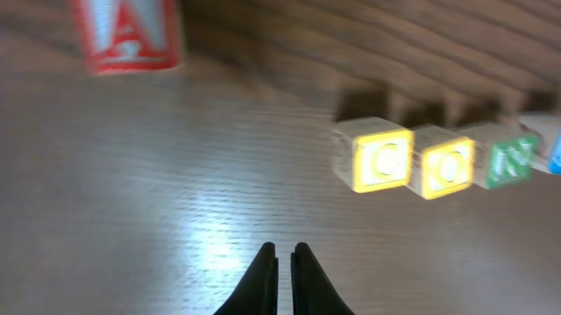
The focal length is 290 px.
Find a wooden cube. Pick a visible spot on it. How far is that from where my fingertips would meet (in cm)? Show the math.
Where the fingertips would meet: pixel (279, 258), depth ≈ 9.5 cm
Wooden cube: pixel (505, 144), depth ≈ 15.6 cm
Forward = object depth - fingertip depth = 15.6 - 9.5 = 6.1 cm
Right of the fingertips ≈ 12.5 cm
Down from the fingertips ≈ -4.1 cm
Distance = √(forward² + right² + down²) = √(6.1² + 12.5² + (-4.1)²) = 14.5 cm
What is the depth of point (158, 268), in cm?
16.6
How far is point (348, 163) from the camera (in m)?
0.146
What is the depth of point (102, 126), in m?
0.134
